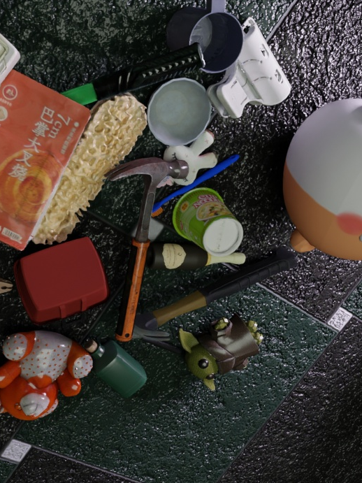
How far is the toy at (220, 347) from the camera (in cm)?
122.2
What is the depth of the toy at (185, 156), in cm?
105.4
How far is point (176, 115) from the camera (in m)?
0.989
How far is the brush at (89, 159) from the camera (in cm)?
99.2
